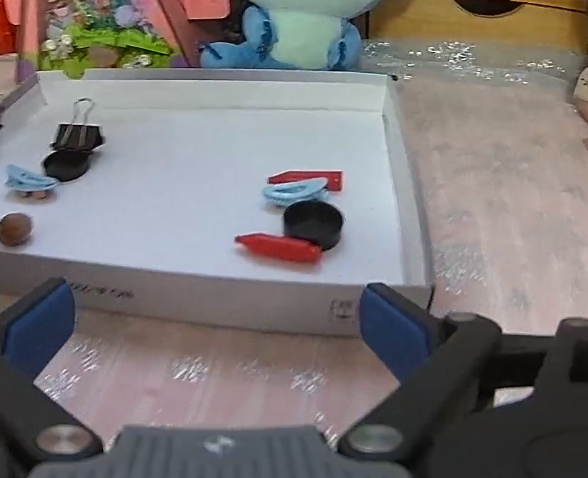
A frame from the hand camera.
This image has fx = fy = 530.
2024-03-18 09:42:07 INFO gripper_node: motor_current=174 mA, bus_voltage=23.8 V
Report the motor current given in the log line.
174 mA
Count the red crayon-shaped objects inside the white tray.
Two
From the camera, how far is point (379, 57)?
47.6 centimetres
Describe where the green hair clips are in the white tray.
The hair clips in the tray are light blue, not green, with one at the left and one right of the middle.
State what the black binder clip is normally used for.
It is used for holding sheets of paper together.
